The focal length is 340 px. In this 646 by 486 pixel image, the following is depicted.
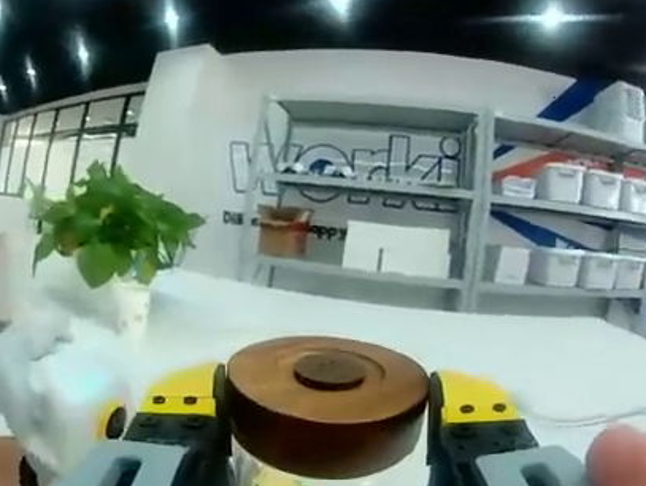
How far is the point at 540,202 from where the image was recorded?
71.64 inches

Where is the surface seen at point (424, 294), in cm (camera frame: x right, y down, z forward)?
(76.3, 40.0, 245.7)

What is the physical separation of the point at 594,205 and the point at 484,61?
1.684m

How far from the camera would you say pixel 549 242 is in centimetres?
234.3

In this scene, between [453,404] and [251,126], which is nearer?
[453,404]

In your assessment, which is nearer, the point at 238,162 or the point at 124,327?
the point at 124,327

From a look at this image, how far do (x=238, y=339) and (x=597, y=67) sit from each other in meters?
3.849

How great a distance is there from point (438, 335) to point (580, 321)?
0.571m

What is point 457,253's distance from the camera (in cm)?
240.6

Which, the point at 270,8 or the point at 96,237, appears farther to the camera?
the point at 270,8

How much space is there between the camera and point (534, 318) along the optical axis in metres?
0.919

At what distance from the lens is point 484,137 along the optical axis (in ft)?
6.211

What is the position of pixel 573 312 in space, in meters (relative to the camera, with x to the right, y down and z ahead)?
(1.980, 0.609, 2.112)

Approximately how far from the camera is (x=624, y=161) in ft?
6.708

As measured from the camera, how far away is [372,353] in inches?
4.96

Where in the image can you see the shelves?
(534,215)

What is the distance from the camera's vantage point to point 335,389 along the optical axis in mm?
98

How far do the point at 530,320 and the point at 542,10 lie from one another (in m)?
2.682
